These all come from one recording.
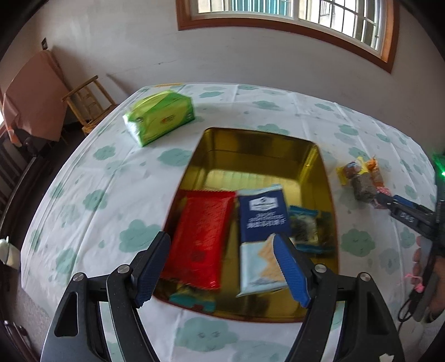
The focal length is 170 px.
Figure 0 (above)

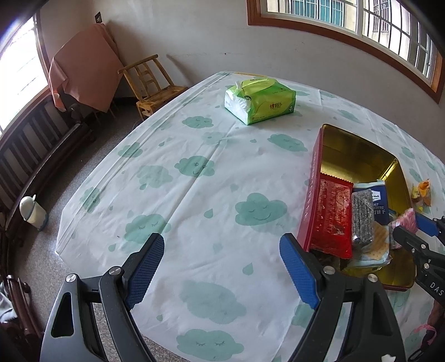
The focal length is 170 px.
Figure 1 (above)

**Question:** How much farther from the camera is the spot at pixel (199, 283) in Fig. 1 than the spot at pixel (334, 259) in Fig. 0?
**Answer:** 2.9 centimeters

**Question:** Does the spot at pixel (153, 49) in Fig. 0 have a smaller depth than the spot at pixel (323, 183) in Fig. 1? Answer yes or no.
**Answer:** No

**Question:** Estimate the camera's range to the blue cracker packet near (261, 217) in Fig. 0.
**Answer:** Roughly 17.2 centimeters

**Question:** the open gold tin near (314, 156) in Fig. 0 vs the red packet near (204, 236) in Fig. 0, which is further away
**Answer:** The open gold tin

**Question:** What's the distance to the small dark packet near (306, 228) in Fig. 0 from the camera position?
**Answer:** Roughly 17.9 centimeters

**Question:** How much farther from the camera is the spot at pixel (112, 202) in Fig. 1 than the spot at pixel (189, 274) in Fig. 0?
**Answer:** 9.0 centimeters

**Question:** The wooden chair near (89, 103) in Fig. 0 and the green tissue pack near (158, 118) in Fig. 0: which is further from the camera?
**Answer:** The wooden chair

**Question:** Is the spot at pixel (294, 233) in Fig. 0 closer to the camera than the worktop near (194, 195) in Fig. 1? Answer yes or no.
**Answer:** Yes

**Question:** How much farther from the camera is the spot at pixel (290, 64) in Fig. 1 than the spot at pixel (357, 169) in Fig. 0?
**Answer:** 65.2 centimeters

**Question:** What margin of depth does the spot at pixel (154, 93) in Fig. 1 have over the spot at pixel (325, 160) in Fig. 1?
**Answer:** Roughly 101.3 centimeters

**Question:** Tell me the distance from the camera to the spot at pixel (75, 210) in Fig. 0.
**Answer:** Roughly 22.2 centimeters

